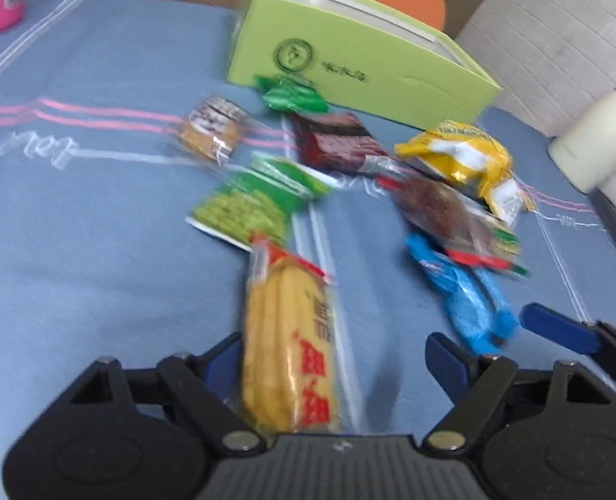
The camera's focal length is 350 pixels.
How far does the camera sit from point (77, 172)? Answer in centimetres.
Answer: 17.8 centimetres
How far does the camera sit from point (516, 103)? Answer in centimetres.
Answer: 78.4 centimetres
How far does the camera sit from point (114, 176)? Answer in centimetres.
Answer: 18.7 centimetres
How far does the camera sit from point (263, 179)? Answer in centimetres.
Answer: 19.9 centimetres
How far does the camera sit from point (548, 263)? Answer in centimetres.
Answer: 31.9 centimetres
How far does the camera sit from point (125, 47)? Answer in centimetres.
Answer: 26.5 centimetres
